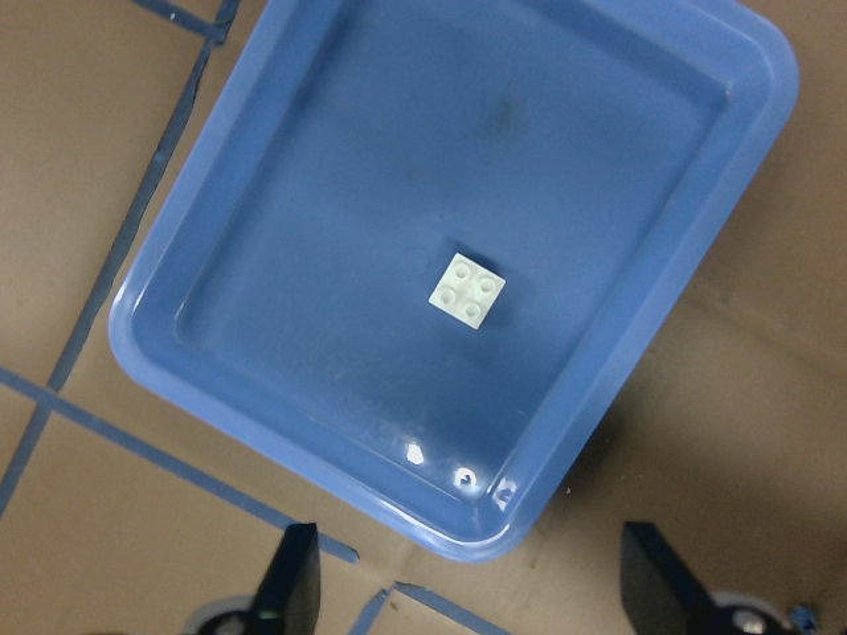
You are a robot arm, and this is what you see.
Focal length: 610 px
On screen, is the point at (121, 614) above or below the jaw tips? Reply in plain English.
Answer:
In the picture, the point at (121, 614) is below the jaw tips.
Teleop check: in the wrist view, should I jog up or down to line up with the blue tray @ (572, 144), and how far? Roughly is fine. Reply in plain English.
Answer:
Relative to where the jaws point in the wrist view, the blue tray is 14 cm up.
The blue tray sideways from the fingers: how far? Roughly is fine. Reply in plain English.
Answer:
To be in line with the blue tray, the fingertips should slide 7 cm right.
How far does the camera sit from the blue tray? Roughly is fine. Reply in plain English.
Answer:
The distance from the camera to the blue tray is 35 cm.
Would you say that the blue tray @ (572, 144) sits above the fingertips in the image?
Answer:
Yes.
